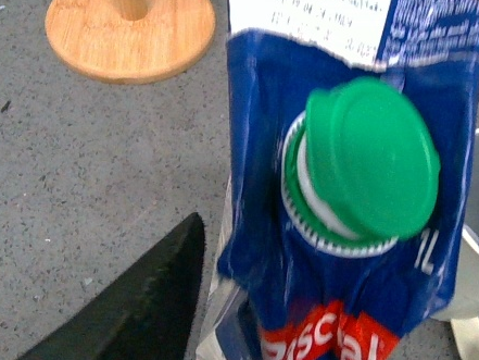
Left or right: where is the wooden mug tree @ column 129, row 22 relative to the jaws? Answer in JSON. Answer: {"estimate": "left"}
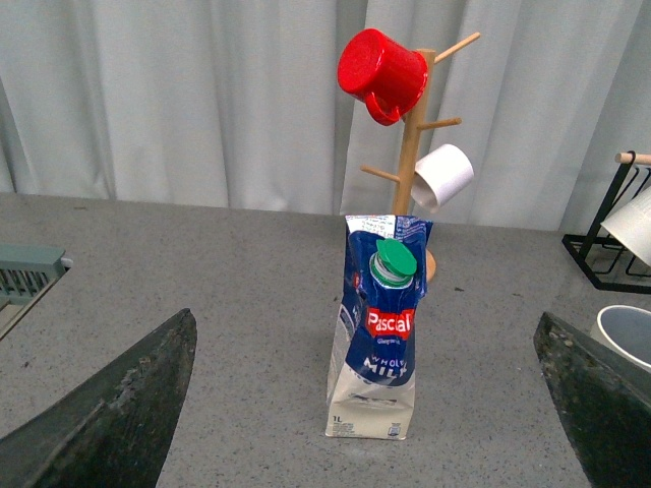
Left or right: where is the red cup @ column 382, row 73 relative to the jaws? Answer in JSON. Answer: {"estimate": "right"}
